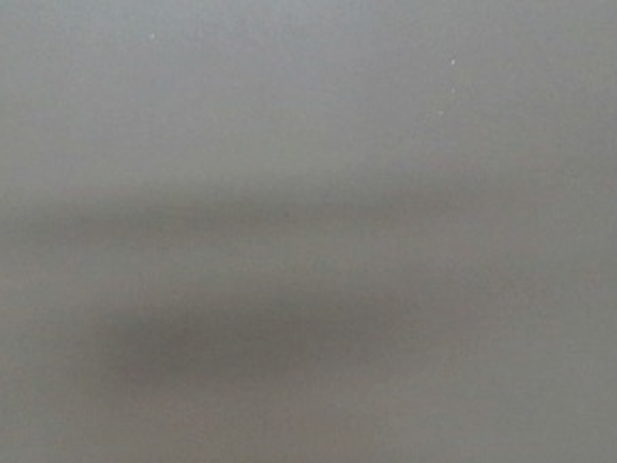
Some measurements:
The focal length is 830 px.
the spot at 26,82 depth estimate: 21 in
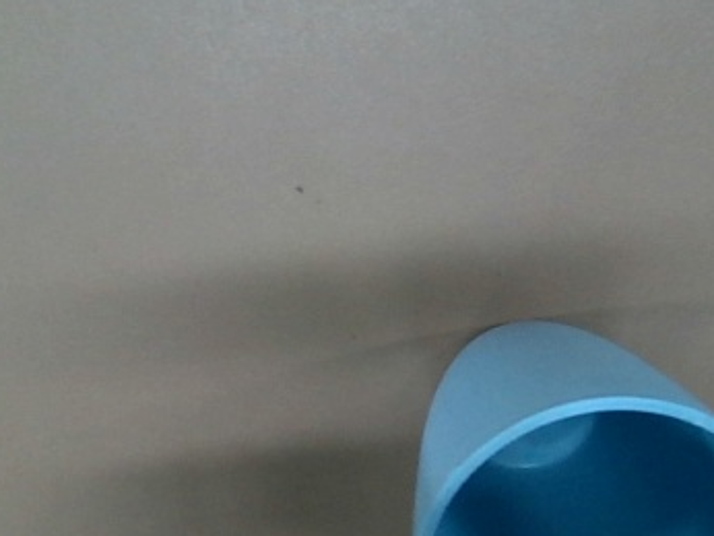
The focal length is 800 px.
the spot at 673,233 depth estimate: 9 in
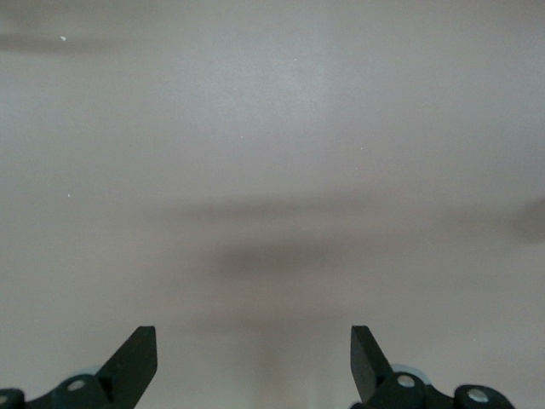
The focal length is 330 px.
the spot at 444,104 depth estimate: 21 in
